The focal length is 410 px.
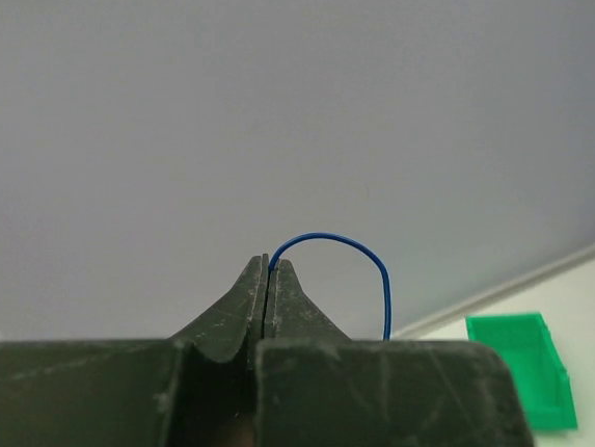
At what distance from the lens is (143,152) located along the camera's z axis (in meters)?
0.593

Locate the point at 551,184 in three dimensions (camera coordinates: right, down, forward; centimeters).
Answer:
(50.9, -7.8, 81.7)

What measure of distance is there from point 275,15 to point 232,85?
115 mm

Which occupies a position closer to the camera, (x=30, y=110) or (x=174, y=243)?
(x=30, y=110)

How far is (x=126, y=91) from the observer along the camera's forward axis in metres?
0.556

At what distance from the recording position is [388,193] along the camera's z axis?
2.395 feet

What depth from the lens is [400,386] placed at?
3.2cm

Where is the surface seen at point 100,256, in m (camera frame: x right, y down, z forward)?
(-0.315, 0.052, 0.638)

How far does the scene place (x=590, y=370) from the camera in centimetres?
65.9

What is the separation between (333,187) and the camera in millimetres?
698

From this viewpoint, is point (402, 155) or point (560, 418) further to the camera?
point (402, 155)

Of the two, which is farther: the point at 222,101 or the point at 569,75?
the point at 569,75

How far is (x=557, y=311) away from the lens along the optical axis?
2.554 feet

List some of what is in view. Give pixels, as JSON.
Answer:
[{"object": "blue strand", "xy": [336, 238]}]

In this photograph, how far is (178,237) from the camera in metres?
0.660

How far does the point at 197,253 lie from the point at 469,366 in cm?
67.3

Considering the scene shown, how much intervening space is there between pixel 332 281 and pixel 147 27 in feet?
1.698

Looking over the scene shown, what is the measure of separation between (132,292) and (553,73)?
0.825 metres
